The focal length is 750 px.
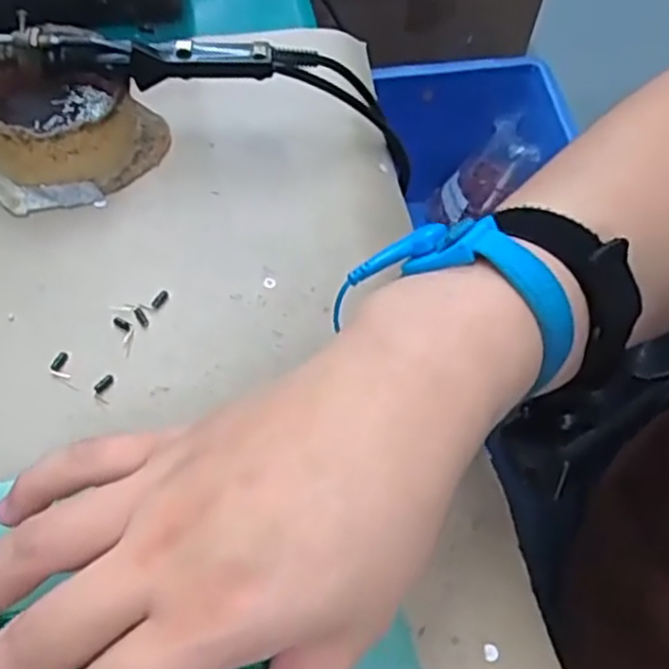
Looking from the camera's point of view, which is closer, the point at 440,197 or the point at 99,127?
the point at 99,127

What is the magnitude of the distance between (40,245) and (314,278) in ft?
0.45

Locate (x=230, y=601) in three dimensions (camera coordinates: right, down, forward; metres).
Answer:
(-0.029, 0.074, 0.209)

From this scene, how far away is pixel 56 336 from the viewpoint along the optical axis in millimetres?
344

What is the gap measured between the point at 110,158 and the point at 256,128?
3.24 inches

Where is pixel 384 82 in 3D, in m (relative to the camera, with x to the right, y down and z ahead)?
(0.072, -0.368, 1.100)

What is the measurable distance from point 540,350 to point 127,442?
14.1 cm

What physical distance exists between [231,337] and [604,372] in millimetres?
164

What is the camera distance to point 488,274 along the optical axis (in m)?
0.25

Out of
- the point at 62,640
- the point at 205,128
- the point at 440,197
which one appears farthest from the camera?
the point at 440,197

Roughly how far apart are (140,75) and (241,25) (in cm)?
15.3

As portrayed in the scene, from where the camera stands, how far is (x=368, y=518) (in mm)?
220

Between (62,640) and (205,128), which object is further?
(205,128)

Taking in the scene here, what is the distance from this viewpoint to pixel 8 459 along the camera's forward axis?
315 millimetres

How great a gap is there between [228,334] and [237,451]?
0.422 ft

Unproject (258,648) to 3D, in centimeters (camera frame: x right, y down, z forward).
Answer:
(-2.1, 8.8, 21.1)

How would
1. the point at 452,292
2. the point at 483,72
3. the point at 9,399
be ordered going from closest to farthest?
the point at 452,292, the point at 9,399, the point at 483,72

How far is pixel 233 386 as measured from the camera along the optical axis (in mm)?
337

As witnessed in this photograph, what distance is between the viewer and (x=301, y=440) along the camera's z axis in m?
0.23

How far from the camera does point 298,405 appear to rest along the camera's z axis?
0.769ft

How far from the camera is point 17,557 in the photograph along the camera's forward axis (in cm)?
22.5

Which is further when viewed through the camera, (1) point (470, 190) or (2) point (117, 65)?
(1) point (470, 190)

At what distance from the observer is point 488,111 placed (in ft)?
3.86
